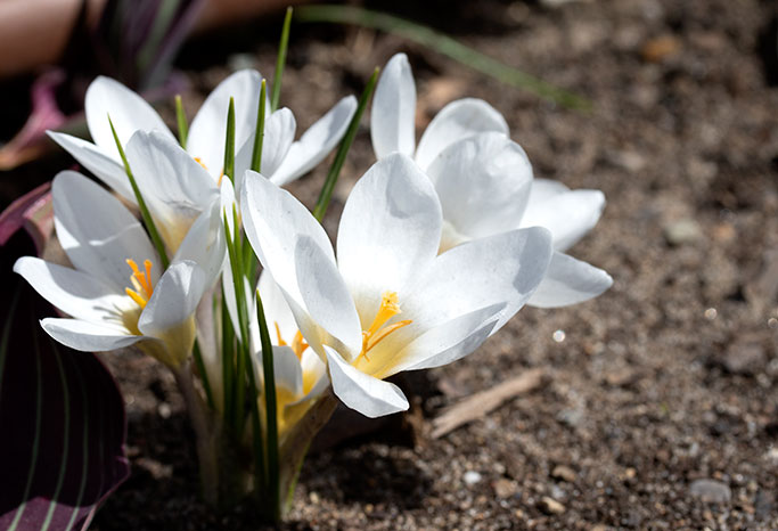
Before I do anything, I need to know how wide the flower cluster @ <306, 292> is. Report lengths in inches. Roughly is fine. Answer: 4 inches.
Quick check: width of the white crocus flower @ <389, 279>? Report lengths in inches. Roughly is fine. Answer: 2 inches.
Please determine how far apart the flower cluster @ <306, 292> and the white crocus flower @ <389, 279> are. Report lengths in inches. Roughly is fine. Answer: 1 inch.
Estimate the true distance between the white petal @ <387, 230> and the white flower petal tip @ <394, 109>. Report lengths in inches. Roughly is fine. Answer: 1 inch.
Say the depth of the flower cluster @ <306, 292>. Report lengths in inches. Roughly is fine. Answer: 10 inches.
